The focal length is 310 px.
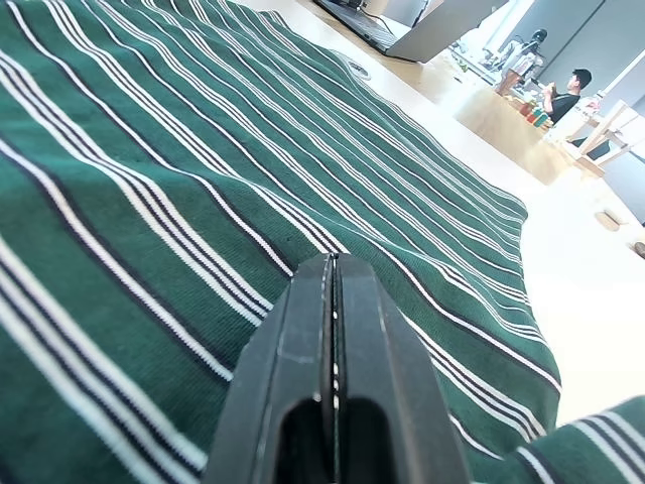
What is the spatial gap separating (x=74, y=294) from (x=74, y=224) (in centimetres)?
2.1

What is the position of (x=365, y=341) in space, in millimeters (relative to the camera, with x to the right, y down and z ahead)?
(8, 17, 61)

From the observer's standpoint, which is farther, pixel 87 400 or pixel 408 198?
pixel 408 198

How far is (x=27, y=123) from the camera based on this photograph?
111 millimetres

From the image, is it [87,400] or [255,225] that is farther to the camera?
[255,225]

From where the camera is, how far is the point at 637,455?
0.247 feet

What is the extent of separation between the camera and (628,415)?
0.279 feet

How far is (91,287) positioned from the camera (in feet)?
0.28

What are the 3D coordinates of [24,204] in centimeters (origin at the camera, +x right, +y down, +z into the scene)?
(-8.5, -1.4, 8.6)

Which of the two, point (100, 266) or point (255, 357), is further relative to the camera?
point (100, 266)

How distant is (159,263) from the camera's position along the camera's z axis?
0.311 feet

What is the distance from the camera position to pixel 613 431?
82 millimetres

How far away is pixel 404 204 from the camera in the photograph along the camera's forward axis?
212 mm

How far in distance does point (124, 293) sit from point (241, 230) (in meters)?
0.04

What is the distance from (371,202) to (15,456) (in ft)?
0.58

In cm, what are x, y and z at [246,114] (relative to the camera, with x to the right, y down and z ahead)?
(-4.9, -8.7, 19.1)

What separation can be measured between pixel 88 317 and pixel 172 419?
1.40 inches

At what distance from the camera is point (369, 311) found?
0.217ft

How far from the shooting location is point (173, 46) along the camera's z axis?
210 mm

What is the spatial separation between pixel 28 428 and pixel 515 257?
0.28m

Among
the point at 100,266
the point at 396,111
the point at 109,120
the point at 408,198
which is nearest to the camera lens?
the point at 100,266

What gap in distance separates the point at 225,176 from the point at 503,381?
5.55 inches

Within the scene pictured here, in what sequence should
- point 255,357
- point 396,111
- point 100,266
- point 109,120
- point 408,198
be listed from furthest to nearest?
point 396,111 → point 408,198 → point 109,120 → point 100,266 → point 255,357
